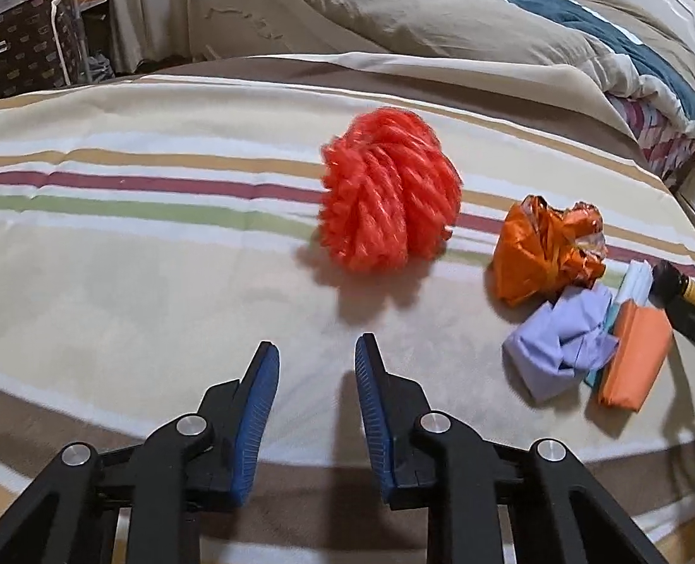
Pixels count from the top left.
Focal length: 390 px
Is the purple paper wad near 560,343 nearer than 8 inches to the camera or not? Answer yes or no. Yes.
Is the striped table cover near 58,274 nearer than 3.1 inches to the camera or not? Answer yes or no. No.
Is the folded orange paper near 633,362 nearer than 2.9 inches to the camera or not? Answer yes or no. No.
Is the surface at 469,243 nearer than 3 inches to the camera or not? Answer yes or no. No.
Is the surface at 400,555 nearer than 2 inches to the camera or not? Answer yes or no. No.
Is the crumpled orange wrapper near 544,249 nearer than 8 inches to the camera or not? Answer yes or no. Yes.
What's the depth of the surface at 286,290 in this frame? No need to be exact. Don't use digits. Six inches.
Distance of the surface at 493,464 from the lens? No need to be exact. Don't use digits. Three inches.
